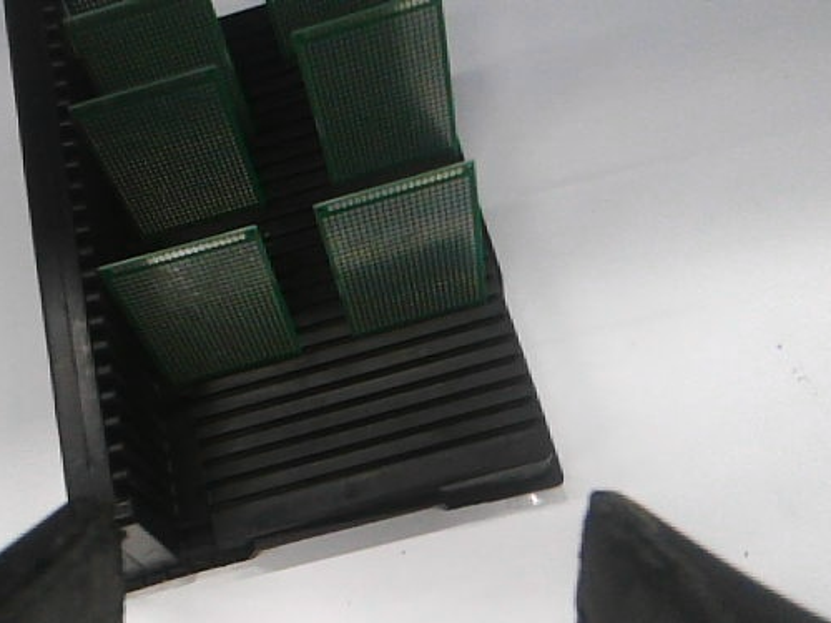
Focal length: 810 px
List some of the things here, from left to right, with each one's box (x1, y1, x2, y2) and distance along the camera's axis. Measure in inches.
1. green perforated circuit board: [66, 0, 243, 106], 13.2 in
2. green perforated circuit board: [71, 66, 263, 239], 13.2 in
3. green perforated circuit board: [100, 228, 301, 384], 12.4 in
4. green perforated circuit board: [293, 0, 460, 181], 13.2 in
5. green perforated circuit board: [314, 163, 487, 334], 12.5 in

